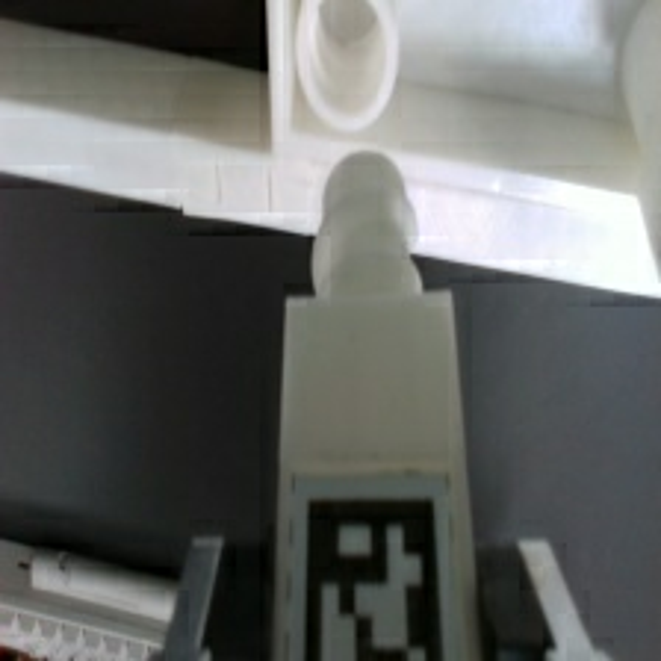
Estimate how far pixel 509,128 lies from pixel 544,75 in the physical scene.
0.7 inches

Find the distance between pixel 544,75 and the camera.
7.0 inches

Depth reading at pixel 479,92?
7.2 inches

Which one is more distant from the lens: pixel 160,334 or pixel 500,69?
pixel 160,334

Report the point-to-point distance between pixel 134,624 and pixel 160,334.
8.1 inches

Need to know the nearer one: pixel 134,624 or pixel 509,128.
pixel 509,128

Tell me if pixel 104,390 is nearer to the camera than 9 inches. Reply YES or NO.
NO

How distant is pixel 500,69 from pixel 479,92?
0.3 inches

